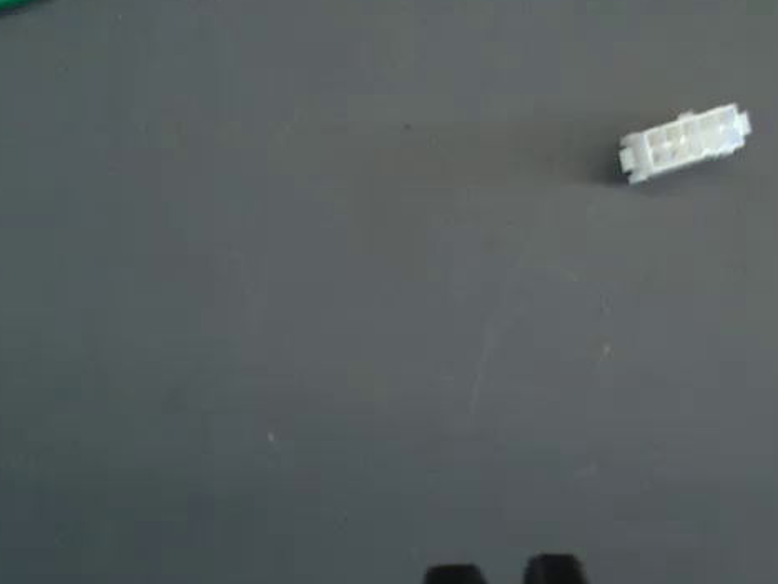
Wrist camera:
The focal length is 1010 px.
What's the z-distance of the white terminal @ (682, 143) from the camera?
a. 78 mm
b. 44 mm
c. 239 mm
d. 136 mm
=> c
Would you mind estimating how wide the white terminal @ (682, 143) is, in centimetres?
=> 1.1 cm
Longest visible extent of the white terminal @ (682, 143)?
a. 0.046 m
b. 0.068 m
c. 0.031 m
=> c
